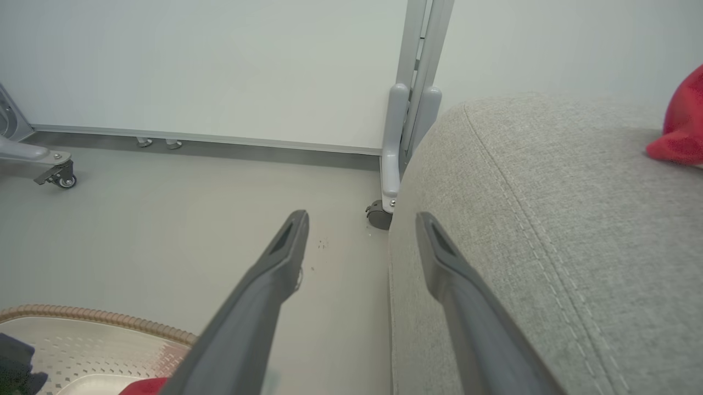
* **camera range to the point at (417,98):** 59 centimetres.
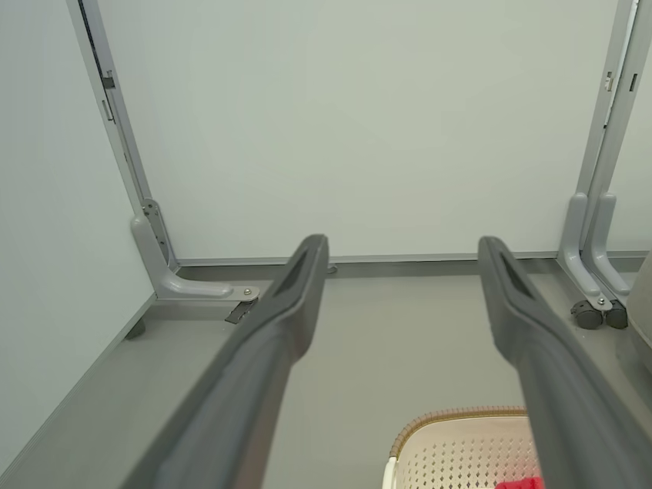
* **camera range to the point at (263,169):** 89 centimetres.
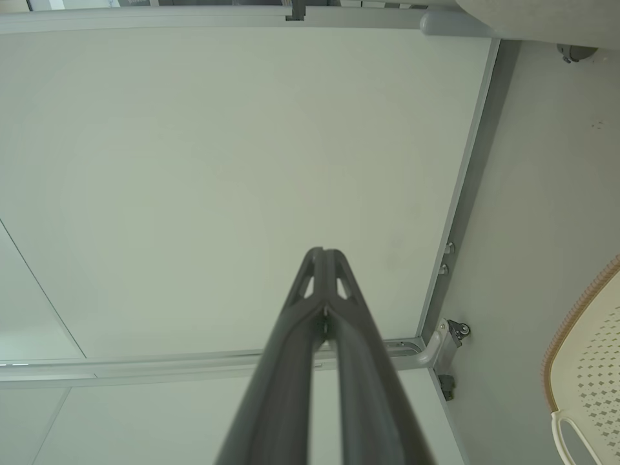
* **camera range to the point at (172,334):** 110 centimetres.
